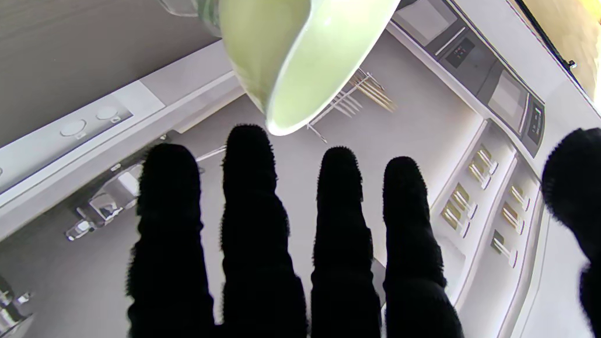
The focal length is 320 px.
Input: how far away is the spot at pixel [493, 184] from the camera in this shot
Give it in inches. Leave out the unit.
Output: 27.3
Input: depth from camera for the spot at pixel [564, 283]
Give it in inches. Leave out the unit.
Output: 26.5
Input: The spot at pixel [454, 128] is how far from the camera (inches)? Leave out the unit.
Output: 27.8
Input: Along the viewing direction, how far away is the spot at pixel [532, 29] (inches)? Leave out the unit.
Output: 39.3
Input: The spot at pixel [98, 135] is how far from the camera (inches)? Leave out the unit.
Output: 17.2
Input: Quick one: depth of the spot at pixel [524, 37] (inches)? Leave out the unit.
Output: 39.4
